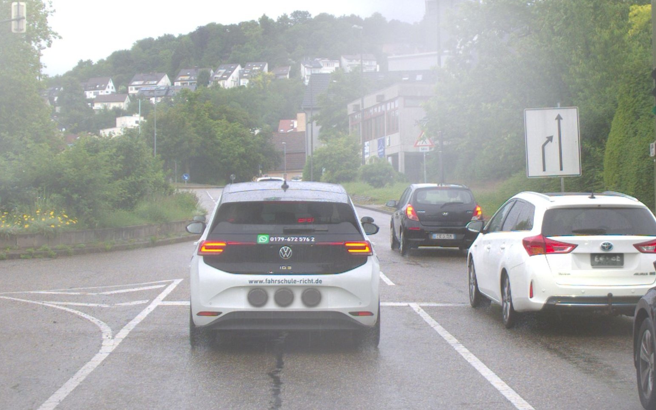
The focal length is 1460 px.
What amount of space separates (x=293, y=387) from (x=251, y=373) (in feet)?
4.87

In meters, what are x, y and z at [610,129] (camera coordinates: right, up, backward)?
(6.77, 1.81, -35.07)

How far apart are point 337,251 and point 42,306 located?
20.7 ft

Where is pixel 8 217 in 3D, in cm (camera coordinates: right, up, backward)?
(-636, -26, -2910)

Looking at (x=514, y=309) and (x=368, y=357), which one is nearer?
(x=368, y=357)

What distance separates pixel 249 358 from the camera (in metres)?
12.9

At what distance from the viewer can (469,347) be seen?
13.8 meters

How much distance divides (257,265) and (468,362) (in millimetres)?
2016

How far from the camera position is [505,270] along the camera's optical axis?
16.3 m

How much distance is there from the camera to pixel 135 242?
101 ft

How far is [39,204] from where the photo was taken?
98.3ft

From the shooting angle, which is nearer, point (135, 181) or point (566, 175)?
point (135, 181)

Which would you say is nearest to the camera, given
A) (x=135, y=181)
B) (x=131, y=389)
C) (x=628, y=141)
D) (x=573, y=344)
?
(x=131, y=389)

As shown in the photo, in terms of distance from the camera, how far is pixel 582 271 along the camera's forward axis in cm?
1441

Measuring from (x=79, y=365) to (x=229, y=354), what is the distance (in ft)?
4.49

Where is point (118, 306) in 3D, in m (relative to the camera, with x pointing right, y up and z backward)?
(-2.59, -1.25, -18.01)

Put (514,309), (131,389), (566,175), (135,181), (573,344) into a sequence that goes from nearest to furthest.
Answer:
1. (131,389)
2. (573,344)
3. (514,309)
4. (135,181)
5. (566,175)

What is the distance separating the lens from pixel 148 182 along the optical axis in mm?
34743

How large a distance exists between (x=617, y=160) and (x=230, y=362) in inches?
717

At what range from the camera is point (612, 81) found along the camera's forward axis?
123ft

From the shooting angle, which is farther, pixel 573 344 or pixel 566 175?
pixel 566 175

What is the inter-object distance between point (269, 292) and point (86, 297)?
23.6ft

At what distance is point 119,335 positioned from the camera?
14.7m
